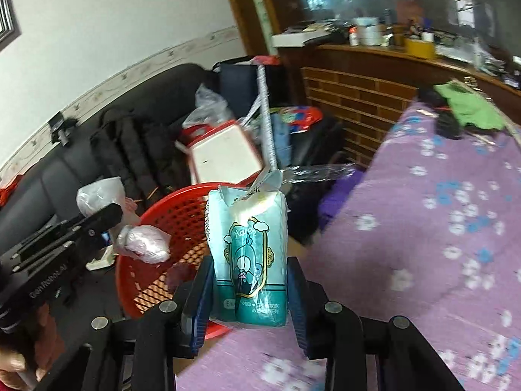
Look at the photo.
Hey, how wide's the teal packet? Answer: 3.5cm
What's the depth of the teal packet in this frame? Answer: 10.9cm
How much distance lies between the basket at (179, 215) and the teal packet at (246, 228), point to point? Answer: 24.3cm
